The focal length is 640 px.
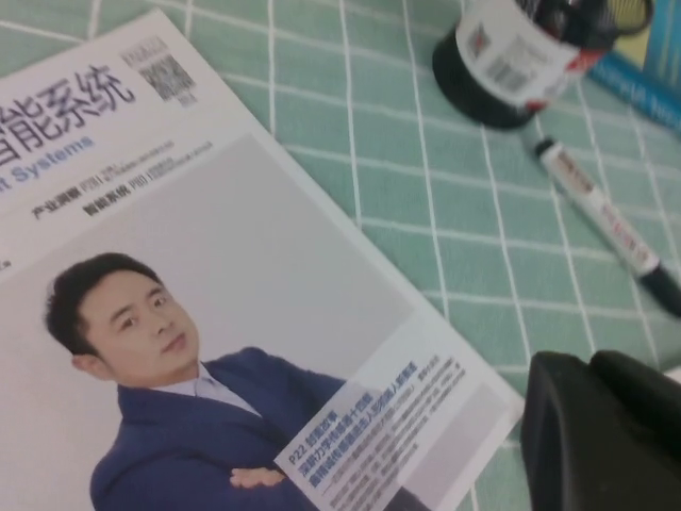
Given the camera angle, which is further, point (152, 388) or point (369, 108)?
point (369, 108)

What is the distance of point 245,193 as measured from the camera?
0.317 metres

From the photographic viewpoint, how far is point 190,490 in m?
0.254

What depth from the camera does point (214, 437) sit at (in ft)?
0.868

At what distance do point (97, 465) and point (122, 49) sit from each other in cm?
20.0

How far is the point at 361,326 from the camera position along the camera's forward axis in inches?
12.27

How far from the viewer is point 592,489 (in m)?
0.070

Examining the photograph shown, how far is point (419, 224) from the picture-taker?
1.160 feet

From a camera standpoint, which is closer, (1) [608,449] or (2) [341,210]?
(1) [608,449]

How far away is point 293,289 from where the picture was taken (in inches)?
12.03

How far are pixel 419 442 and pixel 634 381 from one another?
8.29 inches

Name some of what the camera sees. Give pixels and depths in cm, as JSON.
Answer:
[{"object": "pen holder", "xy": [511, 59], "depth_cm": 36.1}]

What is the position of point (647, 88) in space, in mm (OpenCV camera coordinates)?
(228, -126, 473)

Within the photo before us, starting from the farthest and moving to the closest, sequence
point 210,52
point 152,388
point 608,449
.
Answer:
point 210,52, point 152,388, point 608,449

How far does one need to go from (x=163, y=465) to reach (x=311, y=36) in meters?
0.254

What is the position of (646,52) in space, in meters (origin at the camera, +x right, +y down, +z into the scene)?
(0.224, -0.150, 0.465)

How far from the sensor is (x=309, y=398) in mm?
287

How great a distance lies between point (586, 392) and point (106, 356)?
0.212 m
